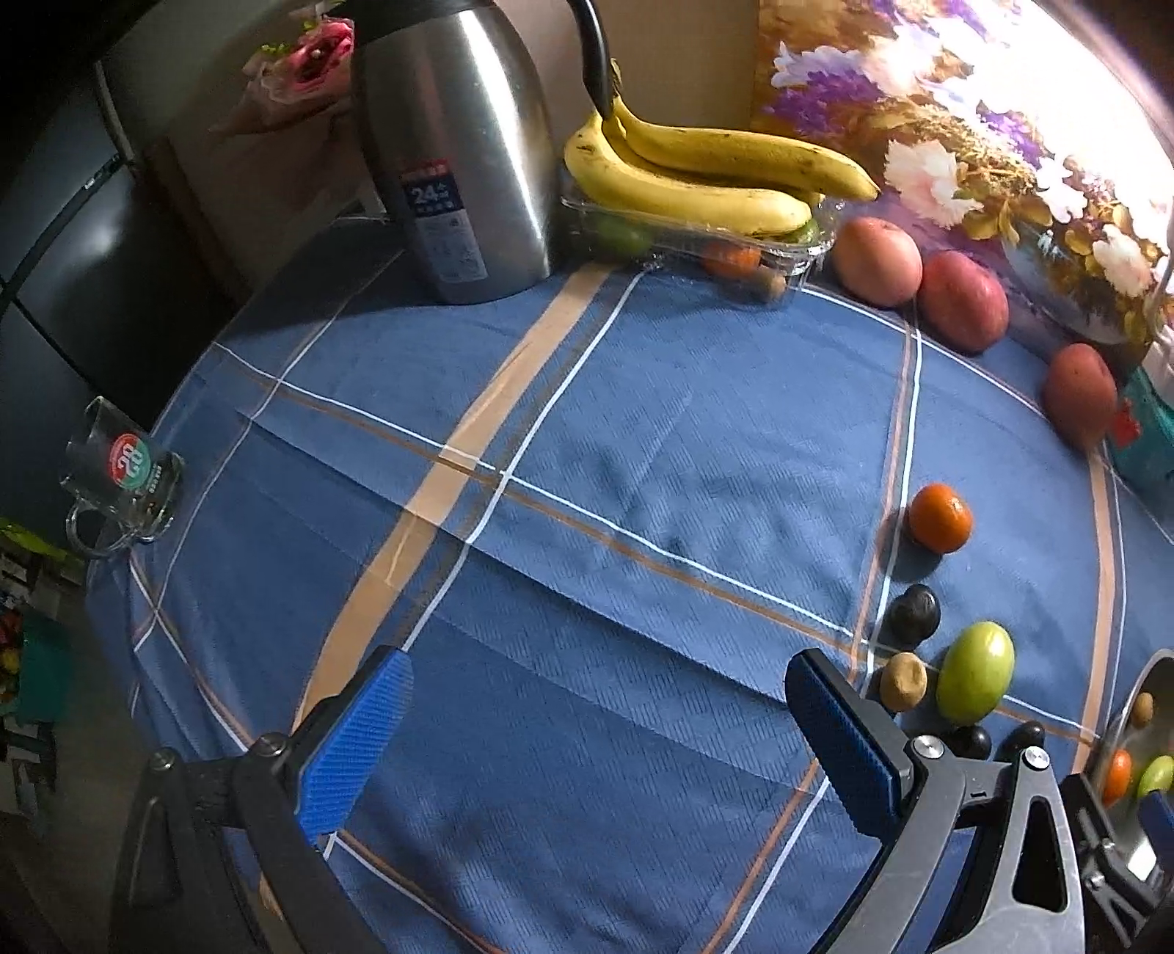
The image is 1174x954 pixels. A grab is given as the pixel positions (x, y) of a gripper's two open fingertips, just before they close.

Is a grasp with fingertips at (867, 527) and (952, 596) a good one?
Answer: No

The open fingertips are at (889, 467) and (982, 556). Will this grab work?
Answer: Yes

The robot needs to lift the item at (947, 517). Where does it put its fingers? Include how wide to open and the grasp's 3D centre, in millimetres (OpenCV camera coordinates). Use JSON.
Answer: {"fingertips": [[905, 467], [957, 589]], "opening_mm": 72, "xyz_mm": [178, 5, 188]}

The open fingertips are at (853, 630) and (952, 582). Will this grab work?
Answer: Yes

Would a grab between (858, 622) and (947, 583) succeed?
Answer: Yes

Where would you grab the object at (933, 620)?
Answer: [[867, 622], [949, 613]]

